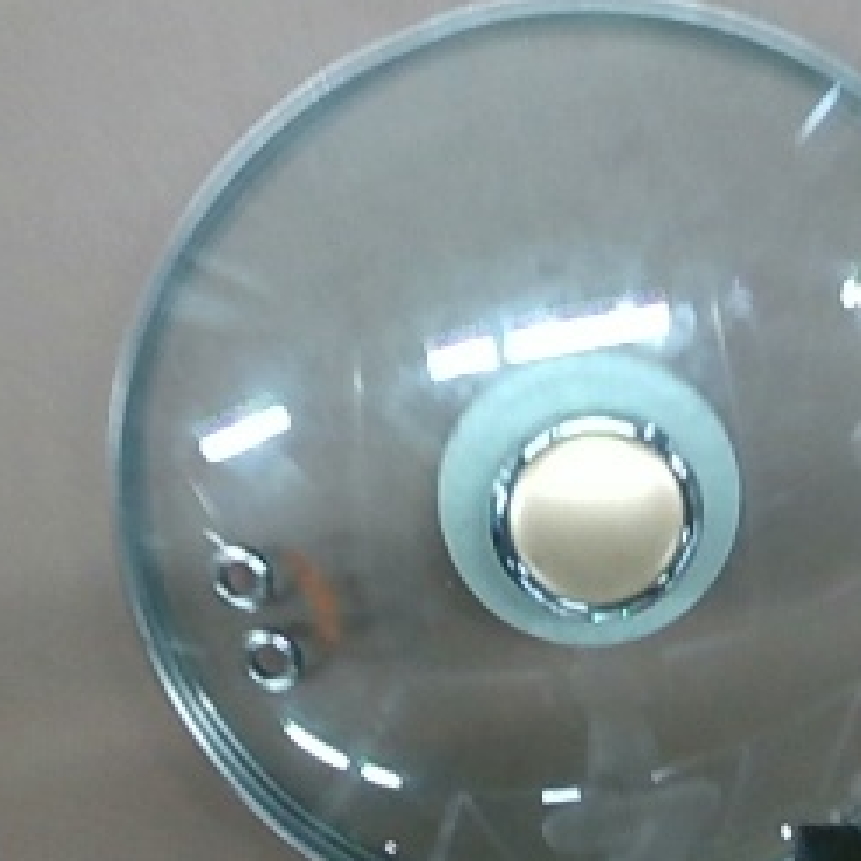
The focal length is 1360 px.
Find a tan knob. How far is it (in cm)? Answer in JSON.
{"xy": [593, 519], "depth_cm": 30.3}
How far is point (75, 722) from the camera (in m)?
0.348
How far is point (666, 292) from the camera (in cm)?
34.4
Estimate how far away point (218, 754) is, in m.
0.345
